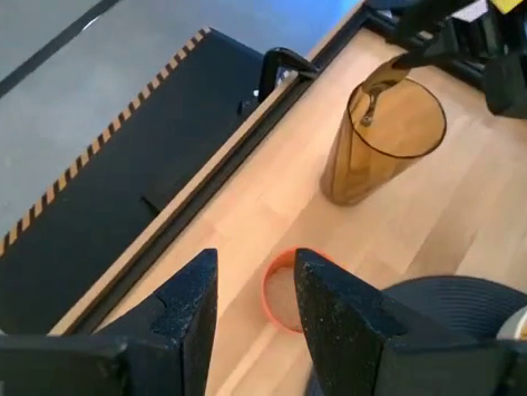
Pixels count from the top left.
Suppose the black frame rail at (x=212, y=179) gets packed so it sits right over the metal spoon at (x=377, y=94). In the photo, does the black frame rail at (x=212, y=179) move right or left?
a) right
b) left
a
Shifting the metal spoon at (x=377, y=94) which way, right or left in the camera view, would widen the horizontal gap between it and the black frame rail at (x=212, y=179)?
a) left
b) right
b
